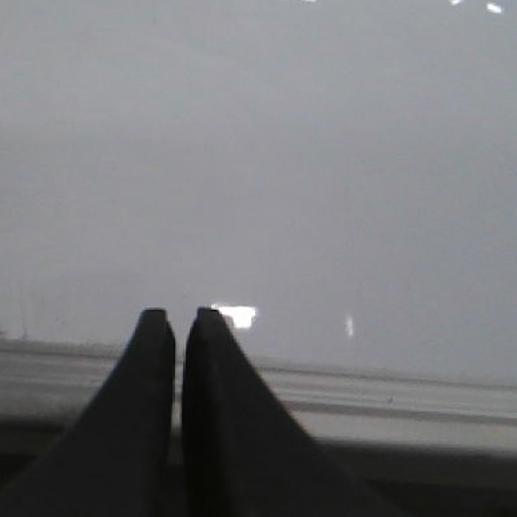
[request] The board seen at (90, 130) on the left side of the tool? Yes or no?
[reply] yes
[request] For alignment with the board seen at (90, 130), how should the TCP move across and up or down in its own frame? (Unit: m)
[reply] left: 0.023 m, up: 0.021 m
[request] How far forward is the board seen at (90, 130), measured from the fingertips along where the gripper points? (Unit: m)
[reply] 0.069 m
